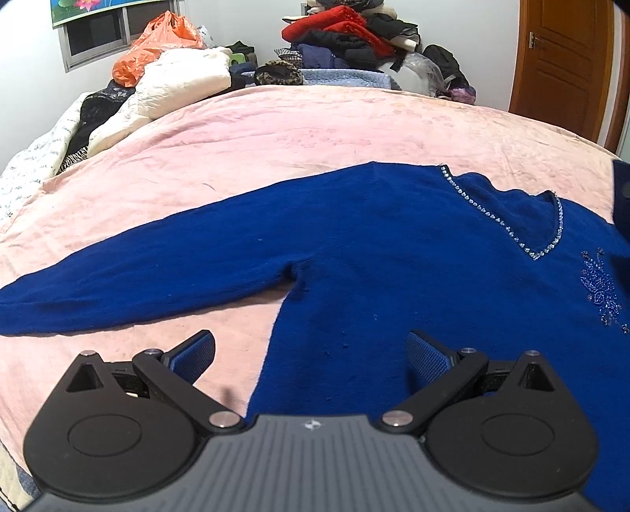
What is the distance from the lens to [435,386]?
7.1 centimetres

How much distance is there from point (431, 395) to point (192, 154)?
44.8 cm

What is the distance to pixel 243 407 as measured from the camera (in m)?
0.15

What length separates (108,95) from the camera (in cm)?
70.0

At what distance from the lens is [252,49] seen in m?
2.25

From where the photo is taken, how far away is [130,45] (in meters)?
1.47

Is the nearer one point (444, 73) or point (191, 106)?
point (191, 106)

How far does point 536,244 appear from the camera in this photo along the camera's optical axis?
22.9 cm

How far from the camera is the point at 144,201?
12.48 inches

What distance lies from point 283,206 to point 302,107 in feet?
1.21

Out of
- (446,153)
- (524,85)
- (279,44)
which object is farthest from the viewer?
(279,44)

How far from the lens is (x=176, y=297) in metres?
0.21

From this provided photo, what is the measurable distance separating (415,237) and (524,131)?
530 mm

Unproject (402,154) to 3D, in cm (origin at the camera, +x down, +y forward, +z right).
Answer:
(-14.5, 37.2, 12.4)

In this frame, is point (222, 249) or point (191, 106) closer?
point (222, 249)

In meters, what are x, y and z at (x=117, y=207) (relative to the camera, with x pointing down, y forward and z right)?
(-0.068, 0.313, -0.250)

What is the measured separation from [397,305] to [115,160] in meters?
0.56
